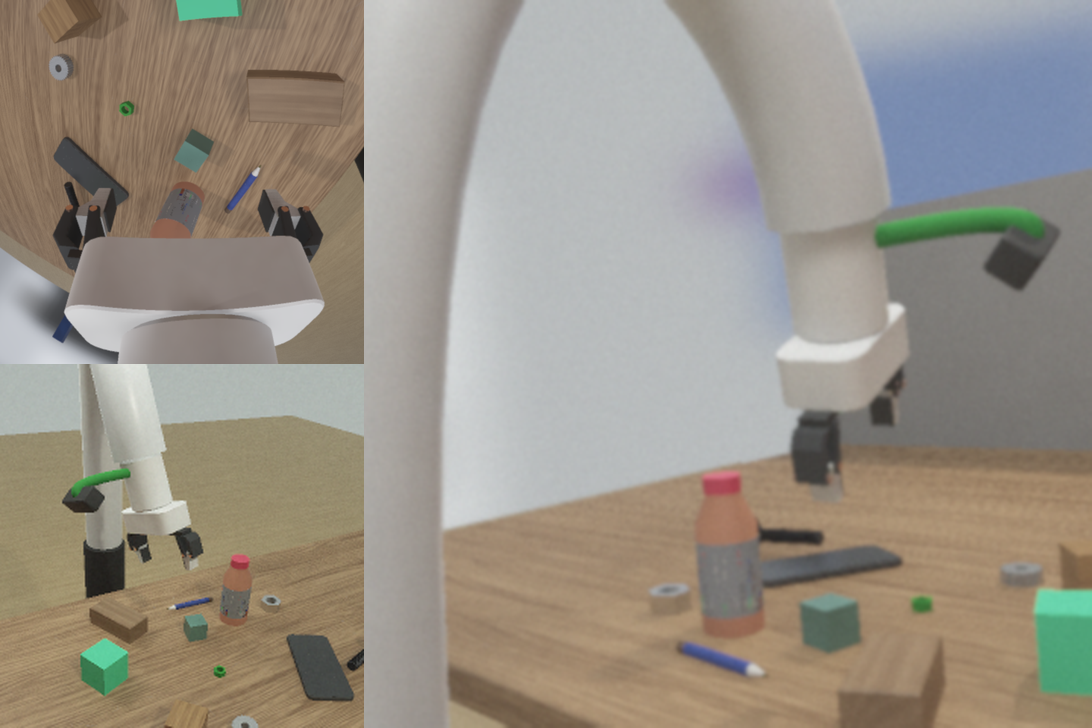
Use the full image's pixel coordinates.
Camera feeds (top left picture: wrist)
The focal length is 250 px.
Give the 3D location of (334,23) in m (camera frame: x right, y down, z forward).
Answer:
(0.141, -0.143, 0.161)

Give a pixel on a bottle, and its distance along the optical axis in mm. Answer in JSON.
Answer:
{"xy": [179, 212], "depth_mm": 292}

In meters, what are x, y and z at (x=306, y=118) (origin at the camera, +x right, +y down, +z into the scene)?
(0.114, -0.058, 0.200)

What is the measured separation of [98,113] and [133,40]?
4.46 inches

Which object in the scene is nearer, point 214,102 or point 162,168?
point 214,102

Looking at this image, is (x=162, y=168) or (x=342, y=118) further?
(x=162, y=168)

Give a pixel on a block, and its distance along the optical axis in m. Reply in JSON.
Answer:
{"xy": [194, 150], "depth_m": 0.264}

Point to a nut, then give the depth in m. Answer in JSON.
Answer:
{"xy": [124, 111], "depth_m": 0.288}

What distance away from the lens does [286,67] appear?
0.21m

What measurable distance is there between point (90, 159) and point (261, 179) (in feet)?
0.82

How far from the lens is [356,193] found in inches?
41.11

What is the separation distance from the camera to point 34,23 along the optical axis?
0.24 meters

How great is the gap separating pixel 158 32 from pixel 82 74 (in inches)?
4.61

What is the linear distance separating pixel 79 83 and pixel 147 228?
0.27 meters

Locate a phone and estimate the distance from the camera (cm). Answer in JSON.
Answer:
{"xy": [86, 170], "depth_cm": 37.3}

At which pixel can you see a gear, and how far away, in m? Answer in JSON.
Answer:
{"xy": [58, 67], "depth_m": 0.268}

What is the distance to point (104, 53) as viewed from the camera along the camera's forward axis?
0.25 meters

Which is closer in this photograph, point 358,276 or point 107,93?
point 107,93

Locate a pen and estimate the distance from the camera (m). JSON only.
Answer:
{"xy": [242, 189], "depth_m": 0.304}

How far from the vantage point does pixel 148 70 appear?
0.819ft

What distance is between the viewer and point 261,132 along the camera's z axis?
0.846ft

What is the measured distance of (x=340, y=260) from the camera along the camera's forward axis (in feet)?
4.48

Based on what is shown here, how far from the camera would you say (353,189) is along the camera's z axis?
3.407ft
